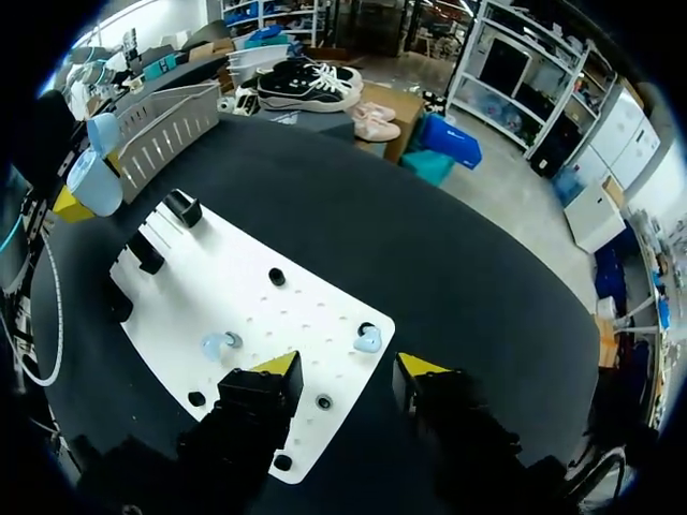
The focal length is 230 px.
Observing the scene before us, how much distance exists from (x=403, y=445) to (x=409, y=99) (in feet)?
4.191

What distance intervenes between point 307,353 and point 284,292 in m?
0.051

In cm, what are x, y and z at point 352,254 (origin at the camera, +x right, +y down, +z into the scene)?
(0.4, -1.3, 20.2)

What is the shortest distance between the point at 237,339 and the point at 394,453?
151 millimetres

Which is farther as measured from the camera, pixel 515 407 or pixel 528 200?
pixel 528 200

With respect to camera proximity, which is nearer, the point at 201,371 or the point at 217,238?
the point at 201,371

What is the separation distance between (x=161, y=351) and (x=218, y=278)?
0.088m

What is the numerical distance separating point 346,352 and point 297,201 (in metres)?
0.155

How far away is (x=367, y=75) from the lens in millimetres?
2191

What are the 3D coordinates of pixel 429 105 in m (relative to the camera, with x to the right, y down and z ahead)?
(0.517, -1.041, 1.093)

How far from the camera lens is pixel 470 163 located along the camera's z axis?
985mm

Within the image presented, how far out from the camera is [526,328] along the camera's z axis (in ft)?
0.611

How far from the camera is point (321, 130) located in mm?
495

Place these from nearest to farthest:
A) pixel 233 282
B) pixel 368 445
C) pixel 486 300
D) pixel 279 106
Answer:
pixel 368 445 → pixel 233 282 → pixel 486 300 → pixel 279 106

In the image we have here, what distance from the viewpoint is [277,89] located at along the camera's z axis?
45.2 centimetres

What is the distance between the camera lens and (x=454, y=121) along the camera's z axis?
118.9cm

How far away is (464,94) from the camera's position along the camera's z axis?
1882 mm

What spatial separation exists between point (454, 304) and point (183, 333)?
241mm

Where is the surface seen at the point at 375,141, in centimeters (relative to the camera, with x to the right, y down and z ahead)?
(8.8, -42.1, 65.3)

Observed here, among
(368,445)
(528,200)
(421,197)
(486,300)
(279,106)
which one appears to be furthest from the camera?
(528,200)

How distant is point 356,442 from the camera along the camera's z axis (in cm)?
13.5

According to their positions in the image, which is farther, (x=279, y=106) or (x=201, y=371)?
(x=279, y=106)

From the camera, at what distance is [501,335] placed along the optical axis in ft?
0.595
